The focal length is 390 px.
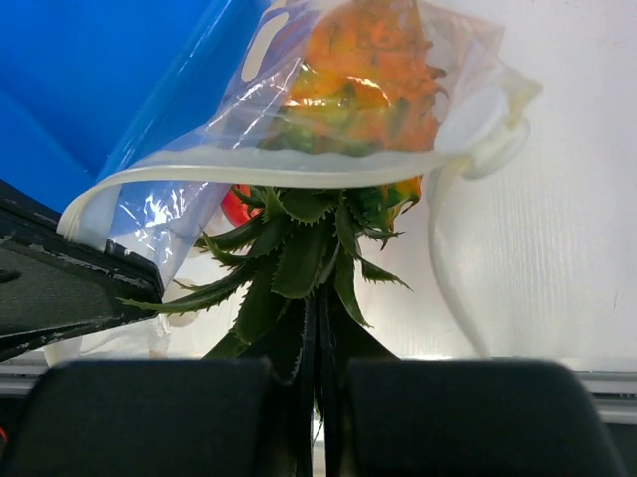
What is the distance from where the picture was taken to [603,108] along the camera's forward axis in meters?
0.297

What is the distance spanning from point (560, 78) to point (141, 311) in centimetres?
33.9

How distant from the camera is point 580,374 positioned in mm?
312

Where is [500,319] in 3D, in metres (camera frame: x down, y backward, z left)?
(0.064, -0.323, -0.148)

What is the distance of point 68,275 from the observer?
103mm

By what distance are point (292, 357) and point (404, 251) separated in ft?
0.887

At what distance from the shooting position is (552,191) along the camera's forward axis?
0.308 meters

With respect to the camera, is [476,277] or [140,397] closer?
[140,397]

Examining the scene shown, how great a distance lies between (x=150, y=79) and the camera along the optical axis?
388mm

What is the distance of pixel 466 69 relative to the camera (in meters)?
0.312

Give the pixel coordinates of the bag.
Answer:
(200, 185)

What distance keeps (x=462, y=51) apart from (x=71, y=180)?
389mm

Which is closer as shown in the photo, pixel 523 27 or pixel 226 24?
pixel 226 24

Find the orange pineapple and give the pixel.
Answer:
[366, 84]

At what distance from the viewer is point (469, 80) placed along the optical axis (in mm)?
311

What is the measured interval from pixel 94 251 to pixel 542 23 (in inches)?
13.95

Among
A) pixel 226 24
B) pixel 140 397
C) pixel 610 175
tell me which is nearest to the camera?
pixel 140 397

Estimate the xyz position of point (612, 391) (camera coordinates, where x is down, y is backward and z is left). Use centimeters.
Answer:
(11.8, -30.7, -23.1)

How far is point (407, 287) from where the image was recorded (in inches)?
13.37
